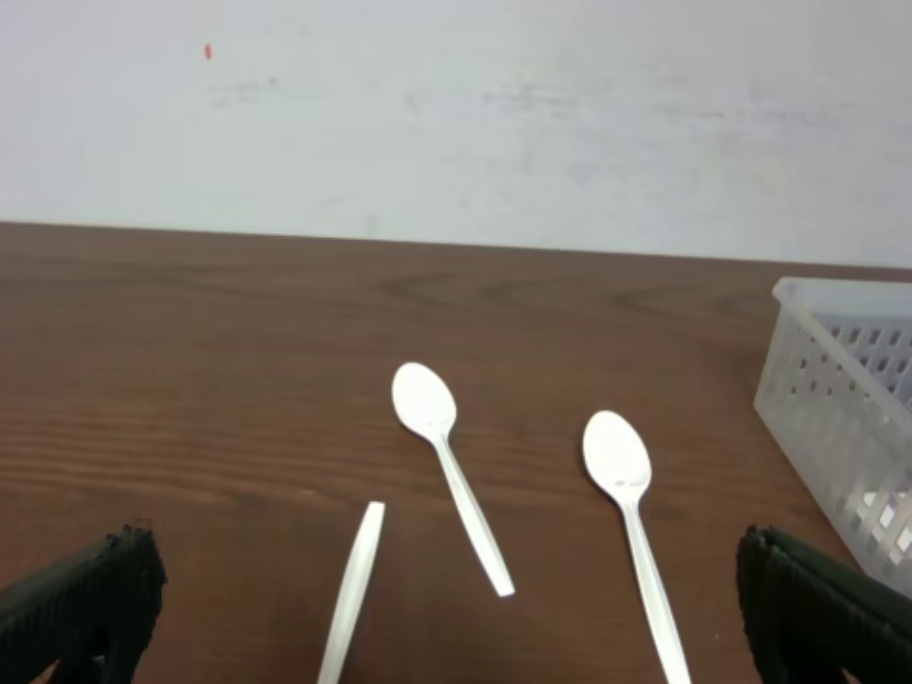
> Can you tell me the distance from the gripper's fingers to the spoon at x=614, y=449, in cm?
28.2 cm.
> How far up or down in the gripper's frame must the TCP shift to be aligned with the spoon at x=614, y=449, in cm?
14.0 cm down.
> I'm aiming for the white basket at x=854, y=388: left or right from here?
Right.
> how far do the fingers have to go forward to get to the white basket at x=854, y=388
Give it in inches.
7.4 in.
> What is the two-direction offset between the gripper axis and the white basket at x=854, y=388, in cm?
20.1 cm to the right, then 7.9 cm down.
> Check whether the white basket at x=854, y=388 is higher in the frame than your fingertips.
Yes.
